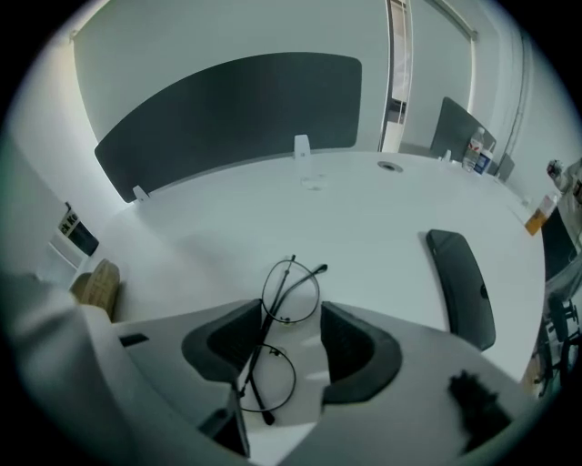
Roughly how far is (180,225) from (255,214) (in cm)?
13.9

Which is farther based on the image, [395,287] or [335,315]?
[395,287]

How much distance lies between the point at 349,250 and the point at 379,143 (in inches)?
25.87

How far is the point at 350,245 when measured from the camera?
0.14 m

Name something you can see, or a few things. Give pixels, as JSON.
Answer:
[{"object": "glasses", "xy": [270, 313]}, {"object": "case", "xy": [98, 283]}]

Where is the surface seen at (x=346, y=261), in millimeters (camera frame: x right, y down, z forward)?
(54, 29, 132)

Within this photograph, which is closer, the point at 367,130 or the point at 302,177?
the point at 302,177

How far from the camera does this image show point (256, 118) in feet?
0.85

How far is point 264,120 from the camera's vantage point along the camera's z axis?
0.869ft

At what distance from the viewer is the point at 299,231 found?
0.16 m

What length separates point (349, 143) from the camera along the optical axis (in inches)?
12.85

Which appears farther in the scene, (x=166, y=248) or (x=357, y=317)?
(x=166, y=248)

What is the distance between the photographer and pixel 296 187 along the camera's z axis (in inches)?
9.15

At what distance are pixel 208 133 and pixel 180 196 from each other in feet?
0.55

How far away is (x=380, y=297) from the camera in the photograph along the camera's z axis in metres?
0.10

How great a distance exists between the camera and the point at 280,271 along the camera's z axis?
0.433 ft

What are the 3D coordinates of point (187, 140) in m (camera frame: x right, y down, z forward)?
(-0.263, -0.232, 0.257)

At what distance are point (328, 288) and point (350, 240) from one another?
61 mm
